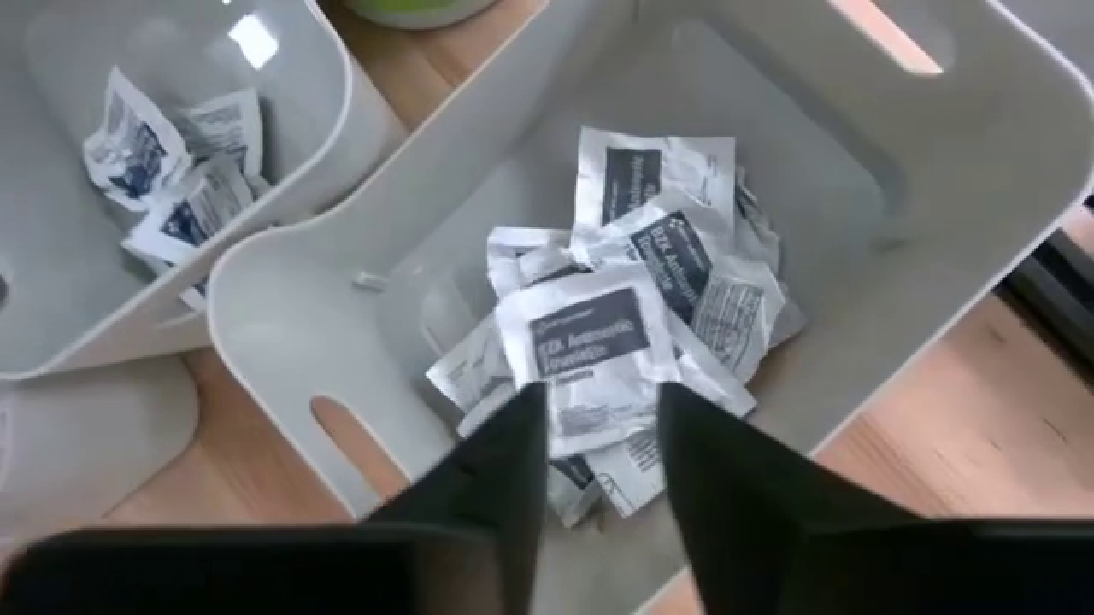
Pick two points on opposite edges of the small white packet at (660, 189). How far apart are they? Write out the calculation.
True size ≈ 5.5 cm
Edge pixels: (578, 184), (734, 194)
Apparent size = √((734 − 578)² + (194 − 184)²) = 156 px
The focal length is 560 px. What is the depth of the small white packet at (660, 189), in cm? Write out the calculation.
Depth = focal length × true size / apparent size = 560 × 5.5 / 156 = 19.7 cm
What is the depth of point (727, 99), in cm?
20.8
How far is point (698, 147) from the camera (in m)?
0.196
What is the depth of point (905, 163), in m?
0.183
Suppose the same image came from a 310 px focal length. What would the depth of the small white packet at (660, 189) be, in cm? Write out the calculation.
Depth = focal length × true size / apparent size = 310 × 5.5 / 156 = 10.9 cm
